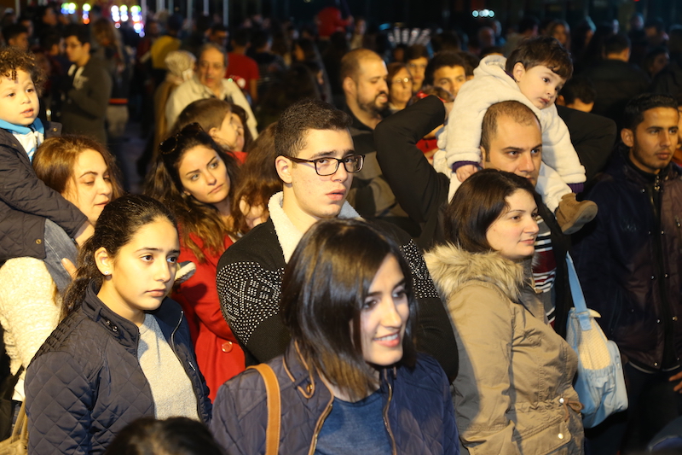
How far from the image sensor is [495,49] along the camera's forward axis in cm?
689

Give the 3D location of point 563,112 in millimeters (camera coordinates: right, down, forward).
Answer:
(1208, -624, 3859)

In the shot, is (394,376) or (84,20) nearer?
(394,376)

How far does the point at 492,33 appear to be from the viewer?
12133 mm

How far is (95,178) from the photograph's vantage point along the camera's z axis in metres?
2.98

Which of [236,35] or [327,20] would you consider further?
[327,20]

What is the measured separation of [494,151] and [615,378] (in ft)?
3.54

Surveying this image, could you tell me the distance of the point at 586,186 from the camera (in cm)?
397

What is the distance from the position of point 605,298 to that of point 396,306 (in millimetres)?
2393

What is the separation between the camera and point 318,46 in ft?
38.9

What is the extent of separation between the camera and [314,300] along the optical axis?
1624mm

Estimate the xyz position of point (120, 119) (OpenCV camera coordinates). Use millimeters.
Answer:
(-2511, -1224, 8117)

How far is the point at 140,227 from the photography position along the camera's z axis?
7.49ft

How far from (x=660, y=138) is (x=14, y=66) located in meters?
3.22

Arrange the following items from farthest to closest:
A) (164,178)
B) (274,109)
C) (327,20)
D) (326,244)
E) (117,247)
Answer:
(327,20)
(274,109)
(164,178)
(117,247)
(326,244)

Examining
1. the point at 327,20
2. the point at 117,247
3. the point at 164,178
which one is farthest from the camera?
the point at 327,20

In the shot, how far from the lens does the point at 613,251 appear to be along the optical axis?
3.74 m

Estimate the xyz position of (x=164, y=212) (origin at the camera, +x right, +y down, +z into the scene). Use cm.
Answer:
(-59, -5, 238)

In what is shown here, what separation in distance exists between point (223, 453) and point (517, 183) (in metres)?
1.63

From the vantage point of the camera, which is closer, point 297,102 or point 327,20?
point 297,102

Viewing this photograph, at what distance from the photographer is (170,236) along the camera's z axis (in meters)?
2.33

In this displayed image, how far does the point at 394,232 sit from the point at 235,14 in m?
23.6

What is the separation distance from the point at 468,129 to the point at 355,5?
19.7m
